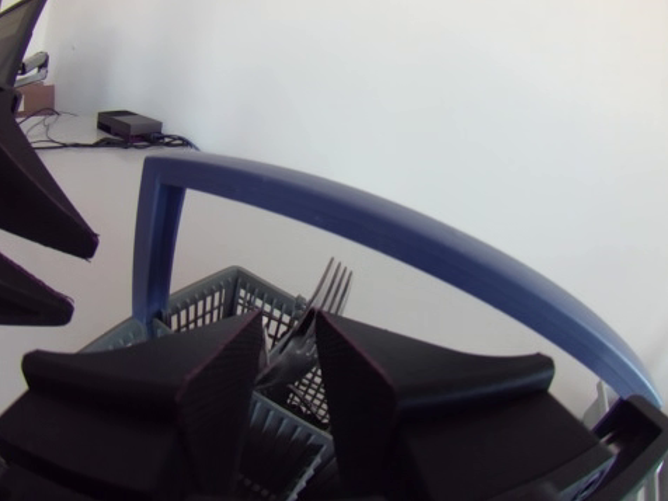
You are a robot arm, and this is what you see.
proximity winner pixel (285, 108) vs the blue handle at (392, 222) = The blue handle at (392, 222)
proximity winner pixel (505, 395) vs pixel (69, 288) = Pixel (505, 395)
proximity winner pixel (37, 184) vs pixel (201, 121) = Pixel (37, 184)
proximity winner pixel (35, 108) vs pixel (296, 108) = Pixel (296, 108)
